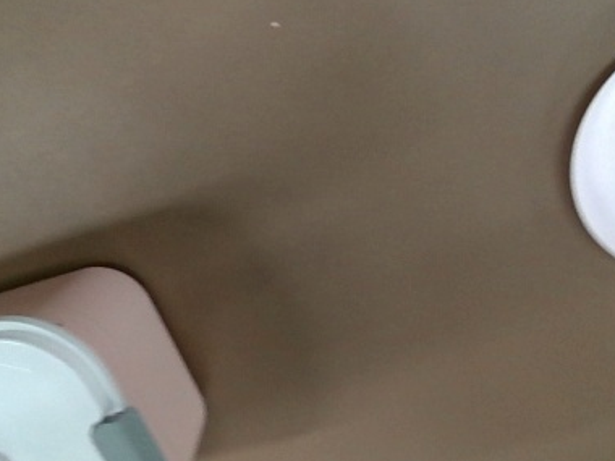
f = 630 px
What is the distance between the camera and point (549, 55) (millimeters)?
430 mm
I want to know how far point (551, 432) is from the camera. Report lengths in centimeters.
55.1 cm
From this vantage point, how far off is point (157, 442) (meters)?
0.440 m
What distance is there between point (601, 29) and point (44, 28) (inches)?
15.7 in
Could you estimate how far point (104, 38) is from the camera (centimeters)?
47.1 cm
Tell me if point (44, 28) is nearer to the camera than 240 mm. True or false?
false
